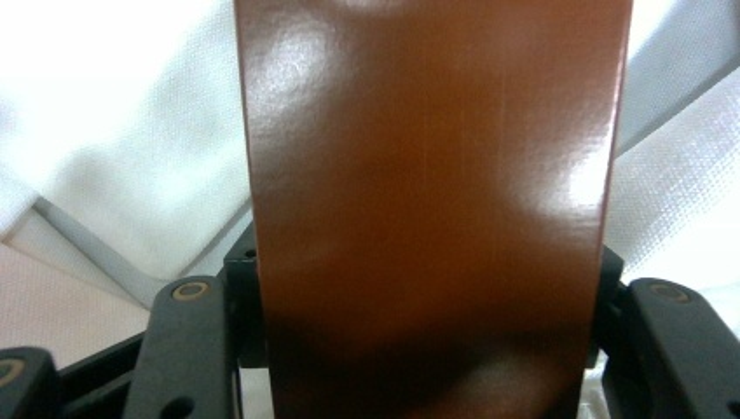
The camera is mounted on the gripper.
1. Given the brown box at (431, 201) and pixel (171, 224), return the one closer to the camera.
The brown box at (431, 201).
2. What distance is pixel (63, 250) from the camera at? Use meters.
0.128 meters.
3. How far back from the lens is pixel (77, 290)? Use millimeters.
123 millimeters.
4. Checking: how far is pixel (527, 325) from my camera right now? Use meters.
0.069 meters.
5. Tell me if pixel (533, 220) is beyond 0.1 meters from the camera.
Nope.
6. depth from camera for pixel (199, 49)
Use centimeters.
10.9 centimeters.
